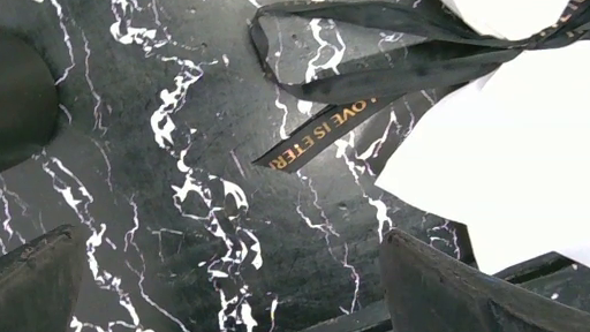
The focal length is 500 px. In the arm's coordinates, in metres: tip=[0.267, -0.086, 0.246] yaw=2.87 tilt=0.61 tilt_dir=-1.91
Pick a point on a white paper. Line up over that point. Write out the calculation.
White paper: at (567, 156)
Where the gripper would land: (220, 122)
Offset right in the picture: about 0.237 m
Offset up in the picture: about -0.016 m
Picture right, in the arm's axes = (cos(yaw), sin(yaw)) = (cos(2.87), sin(2.87)) = (-0.963, 0.268)
Picture up, in the arm's axes = (-sin(yaw), cos(yaw)) = (-0.268, -0.963)
Move = offset right * picture right + offset up * picture up = 0.237 * (-0.963, 0.268) + (-0.016) * (-0.268, -0.963) = (-0.224, 0.079) m
Target = tip + move = (0.267, -0.086) + (-0.224, 0.079) = (0.043, -0.007) m
Length of the move = sqrt((-0.224)^2 + 0.079^2) = 0.238 m
Already lined up (within 0.02 m)? 0.238 >= 0.02, so no
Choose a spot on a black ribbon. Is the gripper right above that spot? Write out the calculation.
Black ribbon: at (459, 55)
Where the gripper would land: (220, 122)
Offset right in the picture: about 0.161 m
Offset up in the picture: about 0.050 m
Picture right, in the arm's axes = (cos(yaw), sin(yaw)) = (cos(2.87), sin(2.87)) = (-0.963, 0.268)
Picture up, in the arm's axes = (-sin(yaw), cos(yaw)) = (-0.268, -0.963)
Move = offset right * picture right + offset up * picture up = 0.161 * (-0.963, 0.268) + 0.050 * (-0.268, -0.963) = (-0.168, -0.005) m
Target = tip + move = (0.267, -0.086) + (-0.168, -0.005) = (0.099, -0.091) m
Length of the move = sqrt((-0.168)^2 + (-0.005)^2) = 0.168 m
Lined up (within 0.02 m)? 0.168 >= 0.02, so no
